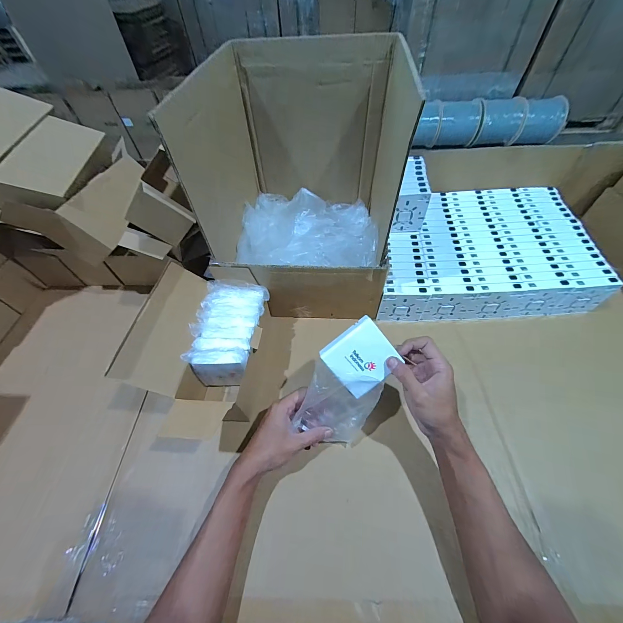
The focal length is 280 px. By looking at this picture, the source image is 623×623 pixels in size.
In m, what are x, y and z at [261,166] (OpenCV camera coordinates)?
(-0.114, -0.327, 0.620)

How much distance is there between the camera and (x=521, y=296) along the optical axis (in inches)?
20.02

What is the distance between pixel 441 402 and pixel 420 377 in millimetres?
53

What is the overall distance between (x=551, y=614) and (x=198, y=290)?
1.912 ft

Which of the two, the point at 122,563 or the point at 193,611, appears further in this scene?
the point at 122,563

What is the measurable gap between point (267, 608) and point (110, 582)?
0.655 ft

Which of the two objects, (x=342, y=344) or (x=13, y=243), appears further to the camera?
(x=13, y=243)

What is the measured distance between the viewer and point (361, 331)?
14.62 inches

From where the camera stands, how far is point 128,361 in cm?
36.8

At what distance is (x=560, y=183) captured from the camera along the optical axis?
0.663 metres

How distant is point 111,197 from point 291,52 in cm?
41.9

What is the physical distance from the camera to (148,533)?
1.229ft

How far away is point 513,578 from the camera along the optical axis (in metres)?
0.281

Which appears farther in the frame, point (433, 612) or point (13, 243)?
point (13, 243)

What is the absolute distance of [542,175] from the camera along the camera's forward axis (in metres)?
0.653

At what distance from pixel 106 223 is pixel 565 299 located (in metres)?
0.875

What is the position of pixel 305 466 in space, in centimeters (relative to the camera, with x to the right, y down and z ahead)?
(-0.8, 23.6, 41.7)

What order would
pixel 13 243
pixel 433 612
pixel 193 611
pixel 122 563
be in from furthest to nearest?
pixel 13 243
pixel 122 563
pixel 433 612
pixel 193 611

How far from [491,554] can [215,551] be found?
30.6cm

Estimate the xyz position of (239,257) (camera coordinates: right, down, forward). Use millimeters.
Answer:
(-144, -108, 548)

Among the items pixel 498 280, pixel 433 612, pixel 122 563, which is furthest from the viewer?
pixel 498 280

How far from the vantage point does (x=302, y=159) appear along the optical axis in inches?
23.98

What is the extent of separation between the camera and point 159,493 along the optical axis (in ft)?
1.326
